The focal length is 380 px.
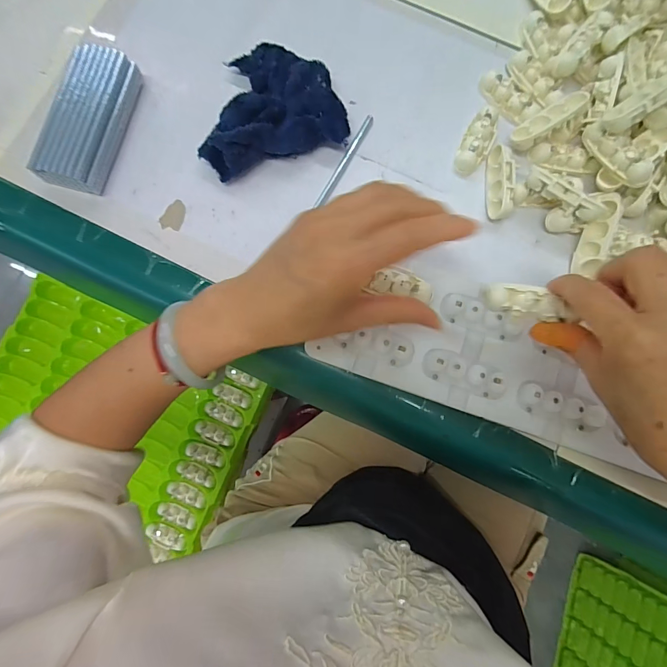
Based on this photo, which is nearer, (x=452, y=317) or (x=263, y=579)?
(x=263, y=579)

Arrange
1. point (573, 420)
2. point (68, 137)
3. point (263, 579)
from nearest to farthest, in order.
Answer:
point (263, 579)
point (573, 420)
point (68, 137)

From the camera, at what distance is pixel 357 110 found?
0.339 m

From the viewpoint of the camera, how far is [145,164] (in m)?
0.331

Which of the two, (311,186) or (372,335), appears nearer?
(372,335)

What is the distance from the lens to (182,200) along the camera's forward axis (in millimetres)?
326

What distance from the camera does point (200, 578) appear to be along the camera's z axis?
22.4 centimetres

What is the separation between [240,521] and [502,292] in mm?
356

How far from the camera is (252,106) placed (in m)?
0.322

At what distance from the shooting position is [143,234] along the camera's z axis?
321 mm

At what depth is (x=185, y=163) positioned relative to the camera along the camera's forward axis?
0.329 meters

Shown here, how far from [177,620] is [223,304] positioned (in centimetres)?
17.3

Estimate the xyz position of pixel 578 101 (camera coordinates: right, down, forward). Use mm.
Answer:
(200, -190, 309)

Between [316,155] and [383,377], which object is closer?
[383,377]

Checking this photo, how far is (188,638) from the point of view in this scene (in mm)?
200

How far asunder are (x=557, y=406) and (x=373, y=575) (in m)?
0.182

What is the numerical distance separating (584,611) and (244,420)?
1.089 metres

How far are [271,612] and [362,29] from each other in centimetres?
47.4

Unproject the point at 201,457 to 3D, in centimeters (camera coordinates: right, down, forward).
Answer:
(-19.4, 18.3, 55.4)

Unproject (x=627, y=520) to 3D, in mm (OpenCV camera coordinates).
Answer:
(237, 150, 304)

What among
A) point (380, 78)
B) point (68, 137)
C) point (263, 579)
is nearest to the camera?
point (263, 579)

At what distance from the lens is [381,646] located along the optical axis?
0.756ft

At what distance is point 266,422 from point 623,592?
97.5 centimetres
